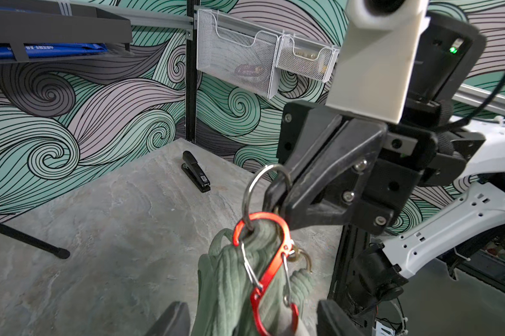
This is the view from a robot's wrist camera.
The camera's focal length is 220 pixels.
In the gripper's forward direction, the gap from the tips to the red carabiner at column 271, row 266 measures 1.4 cm.
In this image, the bag at column 225, row 293 sits on the gripper's left.
Relative to the jaws, the side-to-side position of the red carabiner at column 271, row 266 is 0.9 cm to the right.
